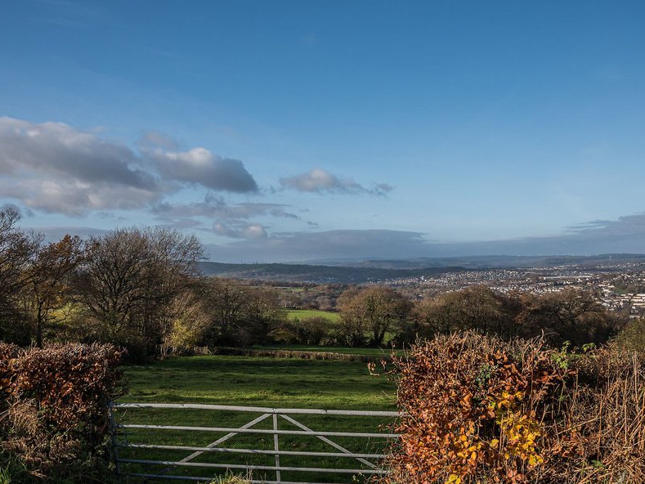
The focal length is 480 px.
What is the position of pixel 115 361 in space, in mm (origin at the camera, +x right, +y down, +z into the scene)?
(-3276, 1915, 7381)

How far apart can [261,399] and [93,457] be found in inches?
559

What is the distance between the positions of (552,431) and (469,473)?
1004mm

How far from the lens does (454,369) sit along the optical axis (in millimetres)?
5307

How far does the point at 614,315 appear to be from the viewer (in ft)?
159

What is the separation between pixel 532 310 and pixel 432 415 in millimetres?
48292

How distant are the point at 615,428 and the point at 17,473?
269 inches

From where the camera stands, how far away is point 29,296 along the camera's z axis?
3027cm

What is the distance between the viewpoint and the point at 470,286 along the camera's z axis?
181 ft

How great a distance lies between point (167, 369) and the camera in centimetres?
3021

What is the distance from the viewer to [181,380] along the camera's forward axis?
2563 centimetres

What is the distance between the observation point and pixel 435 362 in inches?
218

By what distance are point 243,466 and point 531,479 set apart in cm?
422

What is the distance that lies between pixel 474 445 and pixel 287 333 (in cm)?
4510

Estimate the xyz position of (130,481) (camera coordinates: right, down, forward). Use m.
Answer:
(-3.05, 3.81, 7.30)

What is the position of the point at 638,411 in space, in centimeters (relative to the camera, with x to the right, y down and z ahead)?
(326, 177, 487)

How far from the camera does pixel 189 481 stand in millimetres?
8833

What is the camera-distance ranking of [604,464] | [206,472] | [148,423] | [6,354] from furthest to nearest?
[148,423], [206,472], [6,354], [604,464]

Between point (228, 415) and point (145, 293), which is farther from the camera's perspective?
point (145, 293)

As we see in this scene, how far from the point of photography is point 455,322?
47952 millimetres

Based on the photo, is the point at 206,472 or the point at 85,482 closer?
the point at 85,482

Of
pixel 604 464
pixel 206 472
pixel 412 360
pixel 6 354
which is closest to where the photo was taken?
pixel 604 464

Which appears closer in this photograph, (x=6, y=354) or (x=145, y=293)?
(x=6, y=354)
